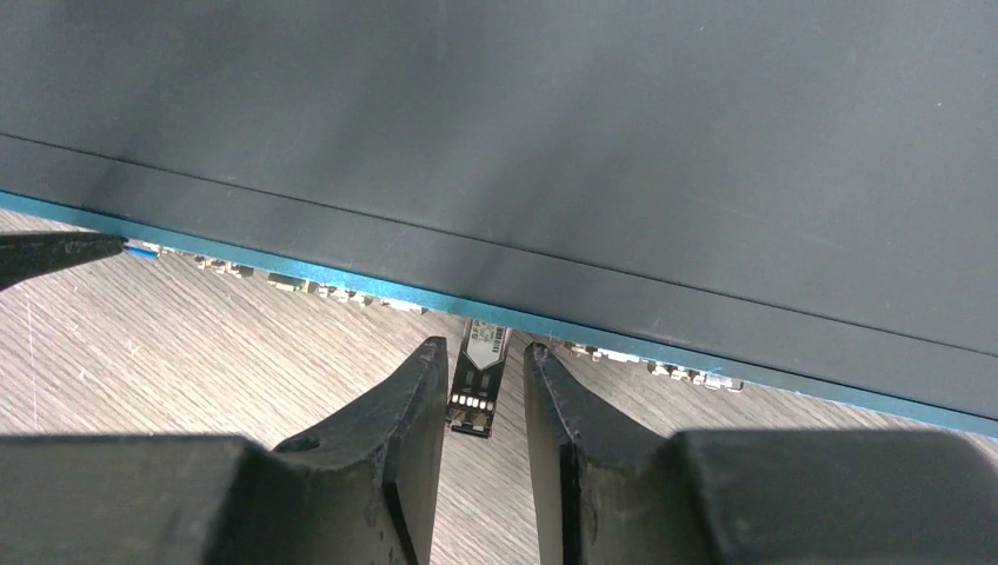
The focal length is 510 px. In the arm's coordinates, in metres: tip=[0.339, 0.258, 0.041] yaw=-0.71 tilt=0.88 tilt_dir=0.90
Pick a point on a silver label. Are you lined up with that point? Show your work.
Silver label: pixel (485, 343)
Spot straight below the gripper: (482, 350)
Error right in the image: about 0.001 m
Error up in the image: about 0.003 m
Image right, in the arm's axes = (cos(yaw), sin(yaw)) = (cos(-0.71), sin(-0.71)) = (0.758, -0.652)
Image up, in the arm's axes = (-sin(yaw), cos(yaw)) = (0.652, 0.758)
Move = error right * image right + error up * image up = 0.001 * (0.758, -0.652) + 0.003 * (0.652, 0.758) = (0.003, 0.002) m
Target = tip + move = (0.339, 0.258) + (0.003, 0.002) = (0.342, 0.260) m
Distance to move = sqrt(0.003^2 + 0.002^2) = 0.004 m
Lined up (within 0.02 m)? 0.004 < 0.02, so yes
